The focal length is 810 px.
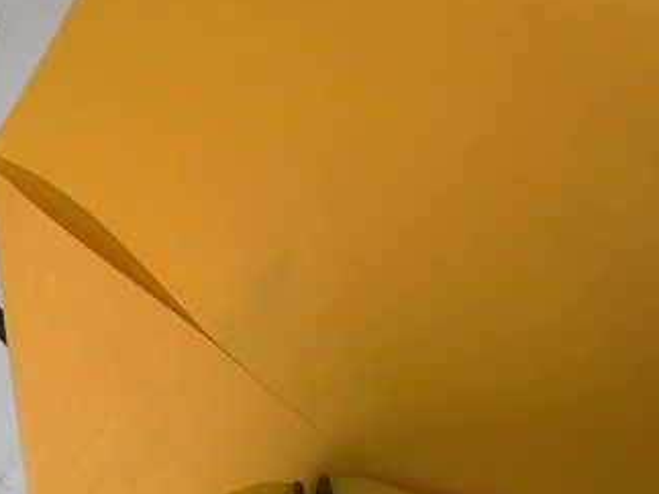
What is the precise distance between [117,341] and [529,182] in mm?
58

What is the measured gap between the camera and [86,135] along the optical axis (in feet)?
0.36

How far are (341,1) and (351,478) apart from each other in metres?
0.05

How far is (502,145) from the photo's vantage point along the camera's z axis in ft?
0.27

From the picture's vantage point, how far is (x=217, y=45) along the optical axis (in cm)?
9.9

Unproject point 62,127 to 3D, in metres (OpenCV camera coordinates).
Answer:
(-0.037, -0.017, 0.111)

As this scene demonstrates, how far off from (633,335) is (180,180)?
0.185ft

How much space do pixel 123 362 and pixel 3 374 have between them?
0.083ft

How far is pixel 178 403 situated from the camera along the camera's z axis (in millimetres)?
103

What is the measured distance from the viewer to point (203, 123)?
0.329ft

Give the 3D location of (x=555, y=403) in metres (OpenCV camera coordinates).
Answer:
(0.022, 0.015, 0.081)

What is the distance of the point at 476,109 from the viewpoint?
0.08 meters

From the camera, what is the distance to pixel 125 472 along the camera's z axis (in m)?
0.11

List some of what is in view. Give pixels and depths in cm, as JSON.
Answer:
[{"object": "paper", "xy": [525, 94], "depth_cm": 8.2}]

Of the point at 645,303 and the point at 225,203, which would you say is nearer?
the point at 645,303

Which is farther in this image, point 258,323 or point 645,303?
point 258,323

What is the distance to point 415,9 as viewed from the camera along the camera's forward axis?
86 millimetres
